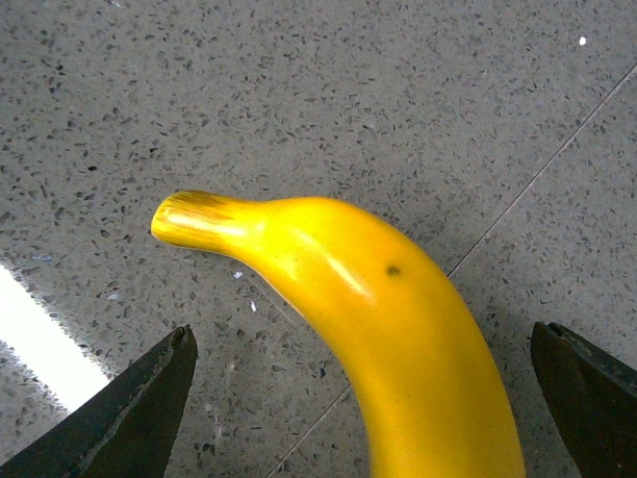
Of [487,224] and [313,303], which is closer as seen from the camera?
[313,303]

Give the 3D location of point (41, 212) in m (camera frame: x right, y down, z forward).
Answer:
(-0.089, -0.008, 0.132)

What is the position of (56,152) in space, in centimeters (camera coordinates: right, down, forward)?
(-8.8, -2.9, 13.8)

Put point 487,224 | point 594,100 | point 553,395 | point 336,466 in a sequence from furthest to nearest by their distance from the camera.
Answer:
point 594,100 > point 487,224 > point 336,466 > point 553,395

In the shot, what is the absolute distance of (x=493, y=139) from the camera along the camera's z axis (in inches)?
6.59

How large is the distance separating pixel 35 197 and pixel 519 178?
0.175 m

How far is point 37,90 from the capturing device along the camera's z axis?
0.467ft

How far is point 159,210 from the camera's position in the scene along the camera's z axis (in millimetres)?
120

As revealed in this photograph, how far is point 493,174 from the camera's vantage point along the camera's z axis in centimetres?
16.3

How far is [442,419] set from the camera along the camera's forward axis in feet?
0.317

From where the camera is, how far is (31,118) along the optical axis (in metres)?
0.139

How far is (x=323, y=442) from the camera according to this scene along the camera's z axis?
5.01 inches

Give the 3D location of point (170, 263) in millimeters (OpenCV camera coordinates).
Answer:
(-48, 8, 134)

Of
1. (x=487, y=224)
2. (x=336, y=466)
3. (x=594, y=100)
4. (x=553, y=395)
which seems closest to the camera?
(x=553, y=395)

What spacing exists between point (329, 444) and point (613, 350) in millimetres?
111

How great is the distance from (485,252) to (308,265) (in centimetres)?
7.8

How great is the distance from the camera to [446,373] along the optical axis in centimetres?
10.0

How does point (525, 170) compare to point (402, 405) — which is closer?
point (402, 405)

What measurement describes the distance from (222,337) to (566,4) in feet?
0.705

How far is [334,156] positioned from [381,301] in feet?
0.221

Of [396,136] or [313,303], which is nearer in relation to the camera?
[313,303]

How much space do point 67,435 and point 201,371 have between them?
64mm

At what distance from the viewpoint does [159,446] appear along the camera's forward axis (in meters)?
0.082
